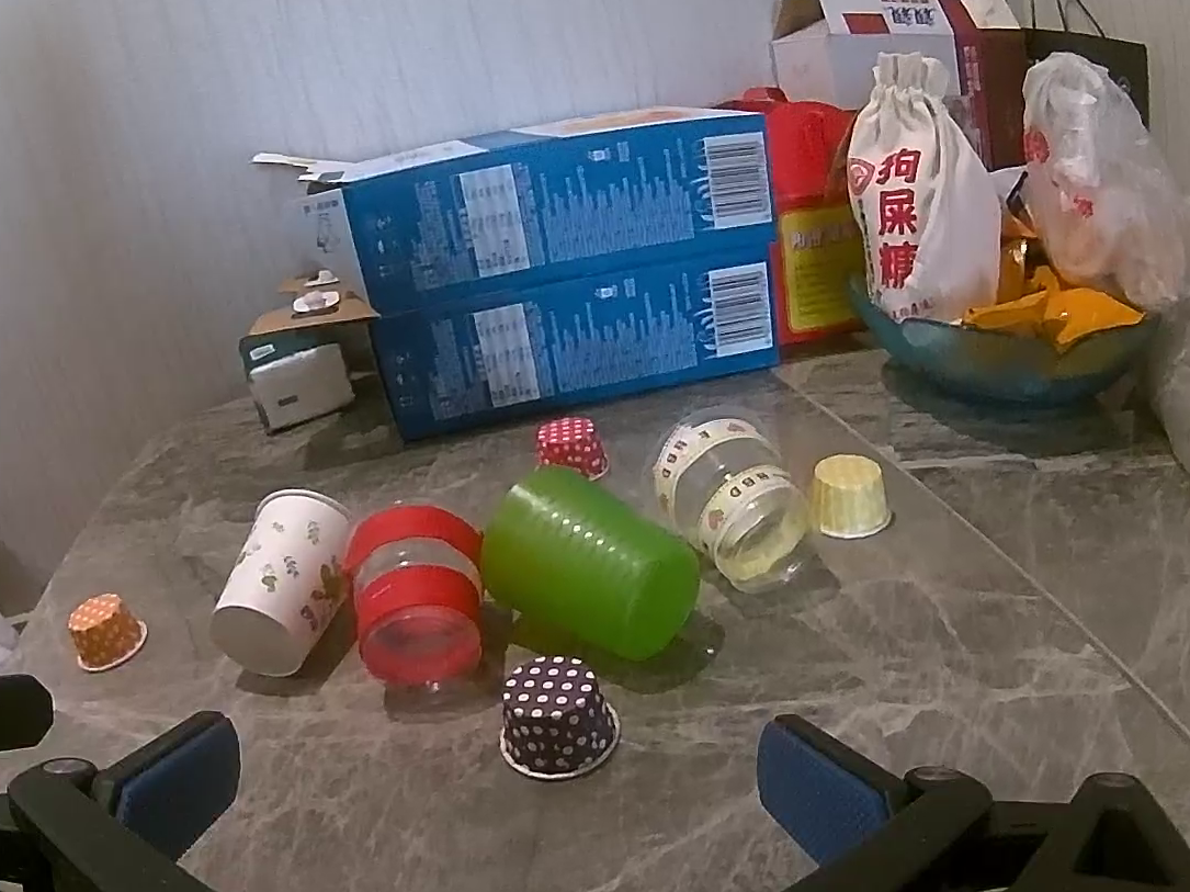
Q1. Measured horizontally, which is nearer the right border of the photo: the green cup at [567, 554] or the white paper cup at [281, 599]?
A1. The green cup

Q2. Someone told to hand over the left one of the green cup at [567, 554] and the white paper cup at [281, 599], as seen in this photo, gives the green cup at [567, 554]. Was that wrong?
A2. Yes

